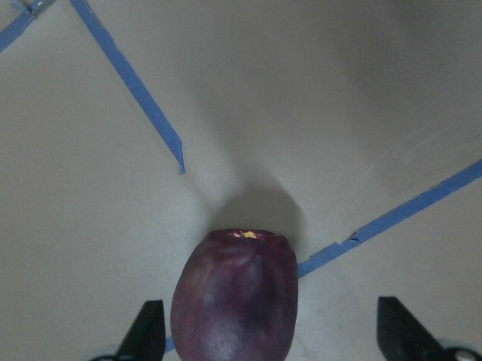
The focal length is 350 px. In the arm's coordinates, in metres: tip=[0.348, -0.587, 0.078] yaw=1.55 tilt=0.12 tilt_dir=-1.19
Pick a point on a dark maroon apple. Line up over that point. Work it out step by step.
Dark maroon apple: pixel (235, 300)
Going straight down, the gripper lands at: (271, 278)
Error right in the image ≈ -0.020 m
Error up in the image ≈ -0.010 m
Image right, in the arm's axes = (cos(yaw), sin(yaw)) = (cos(1.55), sin(1.55)) = (0.021, 1.000)
Image up, in the arm's axes = (-sin(yaw), cos(yaw)) = (-1.000, 0.021)
Move = error right · image right + error up · image up = -0.020 · (0.021, 1.000) + (-0.010) · (-1.000, 0.021) = (0.010, -0.020) m
New position = tip + move = (0.348, -0.587) + (0.010, -0.020) = (0.358, -0.607) m
Distance to move = √(0.010² + (-0.020)²) = 0.022 m
Lined up already (within 0.02 m)? 0.022 ≥ 0.02, so no
